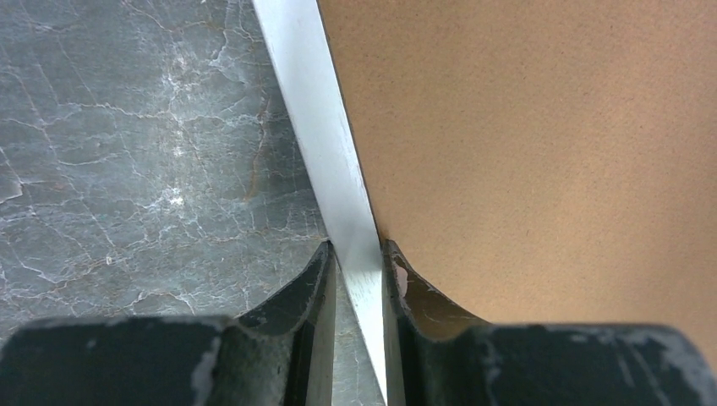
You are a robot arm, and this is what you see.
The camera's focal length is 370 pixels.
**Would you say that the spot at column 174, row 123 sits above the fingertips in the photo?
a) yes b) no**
a) yes

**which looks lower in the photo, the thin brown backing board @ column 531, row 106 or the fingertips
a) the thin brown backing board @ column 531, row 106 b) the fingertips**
b) the fingertips

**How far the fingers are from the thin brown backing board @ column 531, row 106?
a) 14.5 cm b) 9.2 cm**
b) 9.2 cm

